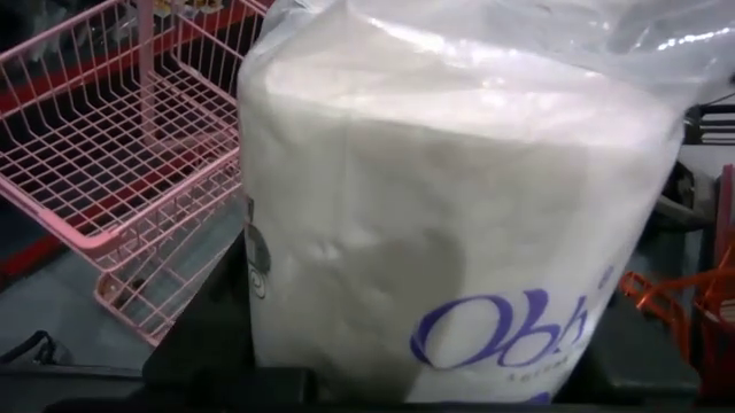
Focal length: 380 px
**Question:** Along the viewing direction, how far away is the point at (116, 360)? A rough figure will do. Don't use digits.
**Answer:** Nine hundred eighty-five millimetres.

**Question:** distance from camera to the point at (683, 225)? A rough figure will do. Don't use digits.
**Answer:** One thousand four hundred eleven millimetres.

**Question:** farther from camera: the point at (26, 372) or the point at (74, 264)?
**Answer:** The point at (74, 264).

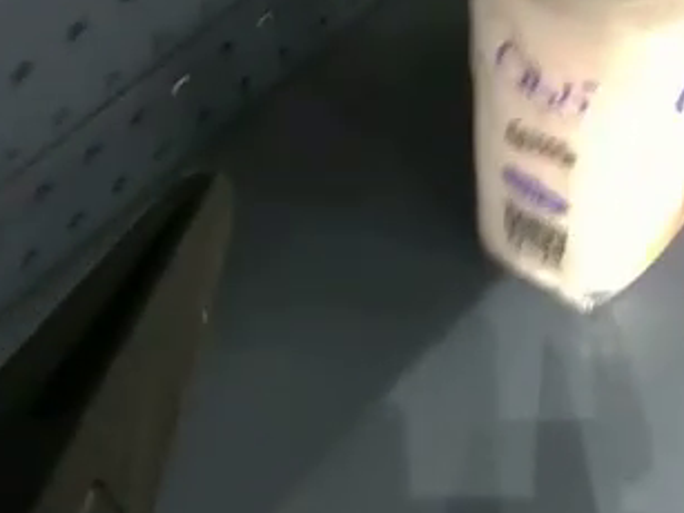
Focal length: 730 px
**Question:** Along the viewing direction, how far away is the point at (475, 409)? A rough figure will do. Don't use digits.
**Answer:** Two hundred seventy-four millimetres.

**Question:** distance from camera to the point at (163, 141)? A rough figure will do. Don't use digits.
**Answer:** Three hundred fifty-four millimetres.

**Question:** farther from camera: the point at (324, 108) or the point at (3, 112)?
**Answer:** The point at (324, 108).

